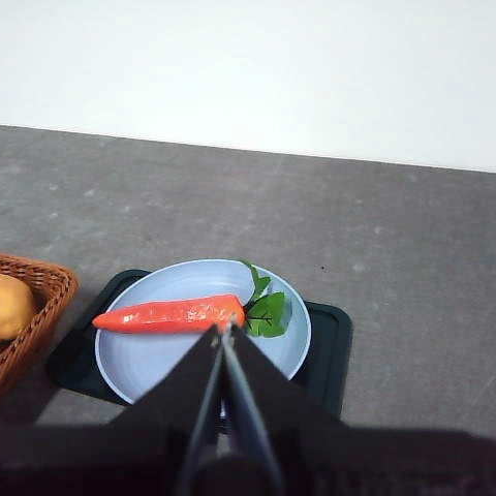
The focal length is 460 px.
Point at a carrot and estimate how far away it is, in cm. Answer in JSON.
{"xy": [181, 315], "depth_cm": 42.9}
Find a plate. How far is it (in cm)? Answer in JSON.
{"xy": [133, 361], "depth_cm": 43.1}
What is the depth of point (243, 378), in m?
0.096
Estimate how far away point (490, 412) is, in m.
0.385
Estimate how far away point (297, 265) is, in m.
0.552
